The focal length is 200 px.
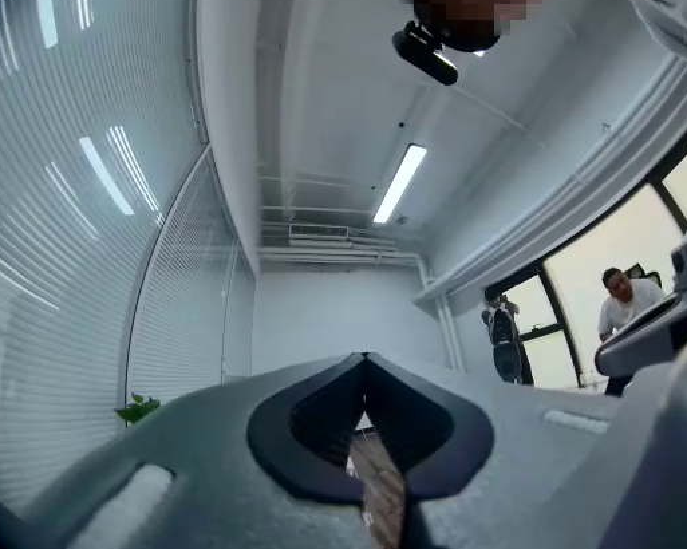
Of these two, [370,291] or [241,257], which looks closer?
[241,257]

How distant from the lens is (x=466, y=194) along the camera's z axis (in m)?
2.75

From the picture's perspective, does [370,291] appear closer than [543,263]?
No

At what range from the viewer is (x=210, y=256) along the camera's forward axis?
4.683ft

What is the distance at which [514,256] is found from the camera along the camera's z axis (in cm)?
217.6

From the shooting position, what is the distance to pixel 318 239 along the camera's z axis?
313.6cm

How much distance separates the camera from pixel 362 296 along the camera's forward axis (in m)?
3.57

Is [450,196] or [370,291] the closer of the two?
[450,196]

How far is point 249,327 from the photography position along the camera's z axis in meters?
2.64

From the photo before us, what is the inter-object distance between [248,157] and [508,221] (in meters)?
3.33

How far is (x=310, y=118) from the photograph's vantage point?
1898 millimetres

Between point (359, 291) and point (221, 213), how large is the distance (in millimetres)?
2554

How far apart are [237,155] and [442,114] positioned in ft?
7.51

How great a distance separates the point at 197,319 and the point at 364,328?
8.484 feet

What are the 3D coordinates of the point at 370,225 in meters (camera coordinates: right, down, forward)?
(0.478, -0.890, 3.559)

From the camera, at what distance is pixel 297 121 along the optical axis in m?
1.91

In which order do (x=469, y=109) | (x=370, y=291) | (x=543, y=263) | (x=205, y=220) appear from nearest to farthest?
(x=205, y=220)
(x=469, y=109)
(x=543, y=263)
(x=370, y=291)

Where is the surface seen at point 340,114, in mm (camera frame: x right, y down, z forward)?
(-73, -1790, 1875)

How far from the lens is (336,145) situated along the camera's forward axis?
7.315 feet

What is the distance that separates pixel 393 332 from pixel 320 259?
1.79 m

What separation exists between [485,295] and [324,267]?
108.21 inches

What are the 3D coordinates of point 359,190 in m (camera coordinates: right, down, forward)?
(0.230, -1.290, 2.931)

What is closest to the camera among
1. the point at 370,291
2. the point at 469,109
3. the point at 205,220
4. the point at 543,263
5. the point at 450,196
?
the point at 205,220
